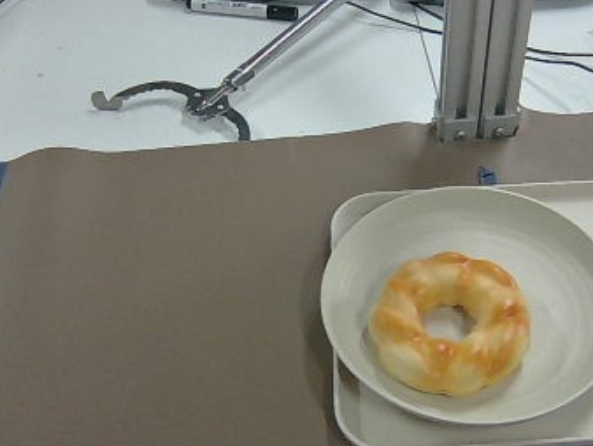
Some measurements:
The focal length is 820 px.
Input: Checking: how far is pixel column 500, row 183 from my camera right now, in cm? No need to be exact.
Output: 64 centimetres
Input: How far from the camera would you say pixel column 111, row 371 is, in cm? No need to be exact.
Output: 55 centimetres
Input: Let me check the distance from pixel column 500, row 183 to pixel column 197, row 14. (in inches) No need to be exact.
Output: 22 inches
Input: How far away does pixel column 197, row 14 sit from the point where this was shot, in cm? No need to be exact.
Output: 105 centimetres
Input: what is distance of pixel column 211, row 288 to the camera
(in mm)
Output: 588 millimetres
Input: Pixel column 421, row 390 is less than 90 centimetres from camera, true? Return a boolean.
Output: true
